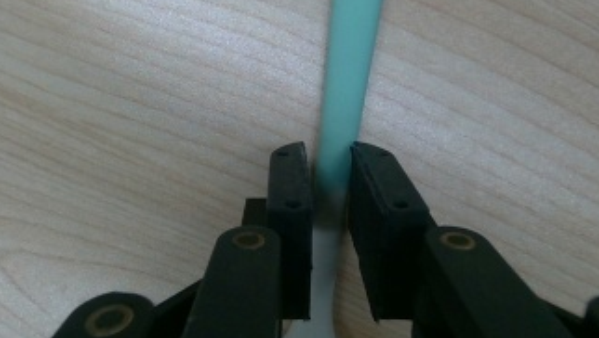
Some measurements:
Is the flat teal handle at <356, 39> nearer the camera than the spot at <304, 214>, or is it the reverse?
spot at <304, 214>

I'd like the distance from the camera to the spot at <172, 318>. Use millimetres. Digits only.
63

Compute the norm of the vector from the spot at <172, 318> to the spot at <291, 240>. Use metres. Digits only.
0.024

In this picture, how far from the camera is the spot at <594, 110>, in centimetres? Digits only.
11.3

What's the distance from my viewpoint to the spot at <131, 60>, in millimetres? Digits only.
110

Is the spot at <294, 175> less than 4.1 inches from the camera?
yes

